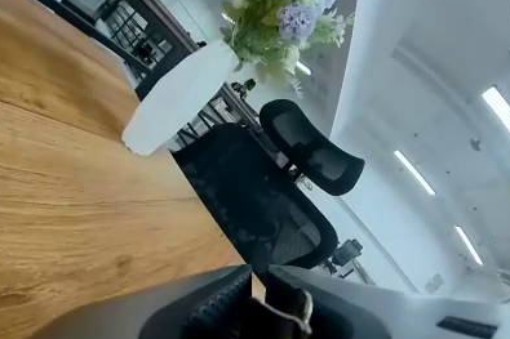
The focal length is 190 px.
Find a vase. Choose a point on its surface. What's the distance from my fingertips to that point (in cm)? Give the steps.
Where the fingertips would meet: at (271, 260), depth ≈ 11.0 cm
Vase: at (181, 98), depth ≈ 25.8 cm
Ahead = object depth - fingertip depth = 25.8 - 11.0 = 14.8 cm
Right of the fingertips ≈ -11.7 cm
Down from the fingertips ≈ -15.6 cm
Distance = √(ahead² + right² + down²) = √(14.8² + (-11.7)² + (-15.6)²) = 24.5 cm
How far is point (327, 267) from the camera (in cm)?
422.0
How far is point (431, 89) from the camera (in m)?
2.30
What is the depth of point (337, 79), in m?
2.20
